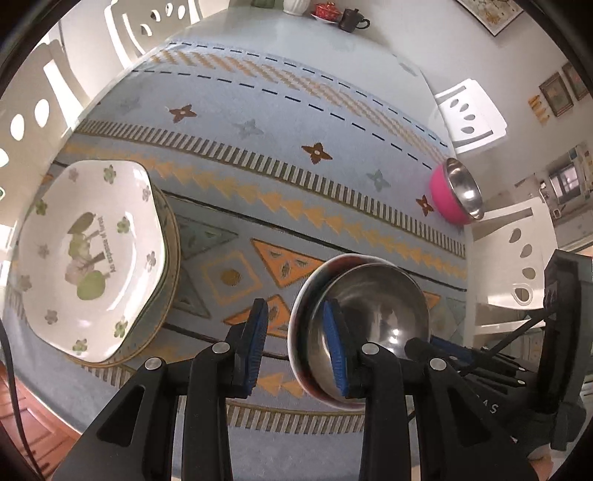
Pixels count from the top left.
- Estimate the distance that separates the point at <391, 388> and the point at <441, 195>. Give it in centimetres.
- 34.0 cm.
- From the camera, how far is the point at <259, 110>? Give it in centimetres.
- 28.6 cm.
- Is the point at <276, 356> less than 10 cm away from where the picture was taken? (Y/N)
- N.
